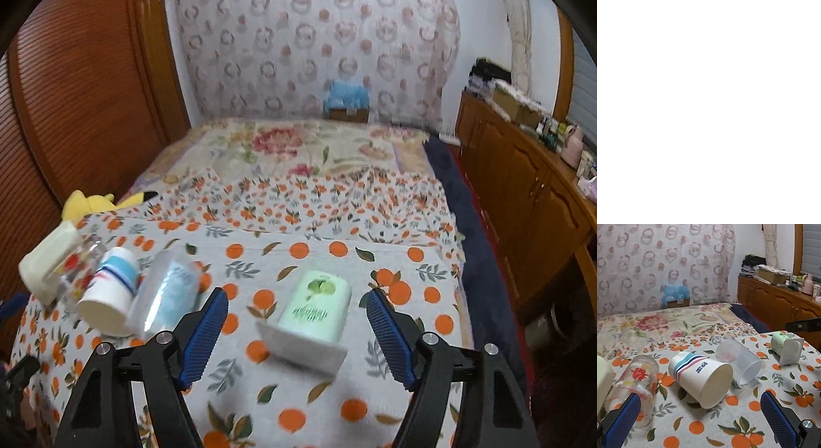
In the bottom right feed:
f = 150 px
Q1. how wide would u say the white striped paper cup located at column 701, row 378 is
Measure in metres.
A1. 0.061 metres

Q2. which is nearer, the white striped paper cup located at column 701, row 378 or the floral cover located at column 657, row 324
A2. the white striped paper cup

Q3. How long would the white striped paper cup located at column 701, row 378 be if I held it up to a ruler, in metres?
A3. 0.100 metres

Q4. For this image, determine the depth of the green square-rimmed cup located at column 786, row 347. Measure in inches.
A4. 10.9 inches

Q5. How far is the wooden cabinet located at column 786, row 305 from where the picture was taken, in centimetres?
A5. 135.6 centimetres

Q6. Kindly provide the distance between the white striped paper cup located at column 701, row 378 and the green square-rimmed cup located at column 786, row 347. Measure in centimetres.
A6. 20.4 centimetres

